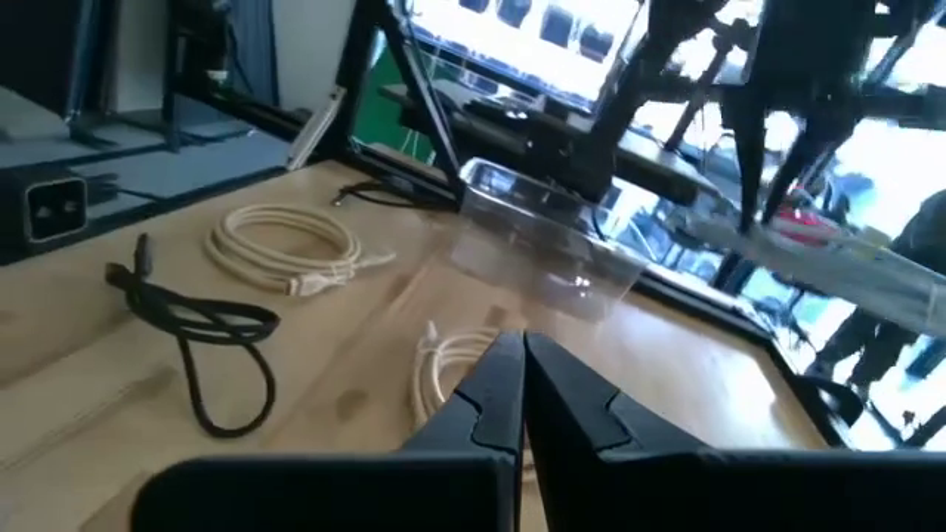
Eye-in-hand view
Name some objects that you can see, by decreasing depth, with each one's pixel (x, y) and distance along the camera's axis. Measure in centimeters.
- black coiled cable: [414, 198]; 70.3 cm
- beige coiled cable: [260, 266]; 41.1 cm
- beige coiled cable: [433, 355]; 37.0 cm
- black coiled cable: [246, 325]; 30.3 cm

